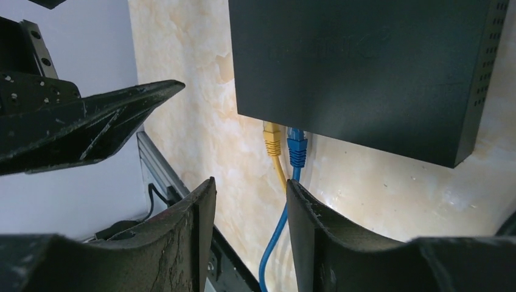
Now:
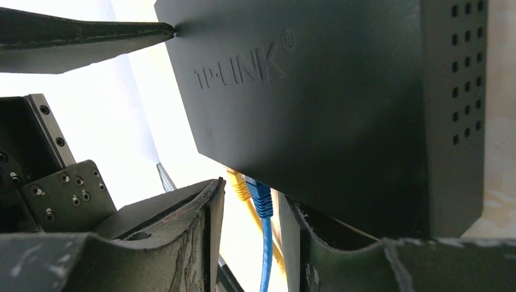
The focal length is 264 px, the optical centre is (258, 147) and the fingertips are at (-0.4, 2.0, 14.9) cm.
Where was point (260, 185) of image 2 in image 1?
[302, 141]
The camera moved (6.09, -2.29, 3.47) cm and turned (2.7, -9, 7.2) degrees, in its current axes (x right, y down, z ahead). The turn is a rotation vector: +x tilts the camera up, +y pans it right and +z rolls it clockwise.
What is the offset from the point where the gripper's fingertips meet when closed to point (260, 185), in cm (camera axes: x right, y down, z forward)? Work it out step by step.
Same point in image 1: (302, 141)
Lens distortion: small
With the camera's turn undone = (302, 141) rotated by (-2.7, 9, -7.2) degrees = (346, 145)
Shift in x = 346 − 260 = 86 px
Pixels from centre = 346 − 258 = 88 px
Depth = (focal length × move right − pixels from centre × move ahead) / shift = (264 × 6.09 − 88 × 3.47) / 86 = (1607.76 − 305.36) / 86 = 1302.4 / 86 = 15.1 cm
Right of the camera = (x − centre x) × depth / focal length = (260 − 258) × 15.1 / 264 = 0.1 cm
Down from the camera = (y − centre y) × depth / focal length = (185 − 147) × 15.1 / 264 = 2.2 cm
Offset = (right, down, depth) − fingertips = (0.1, 2.2, 15.1) − (-0.4, 2.0, 14.9) = (0.5, 0.2, 0.2) cm
Between the fingers? yes
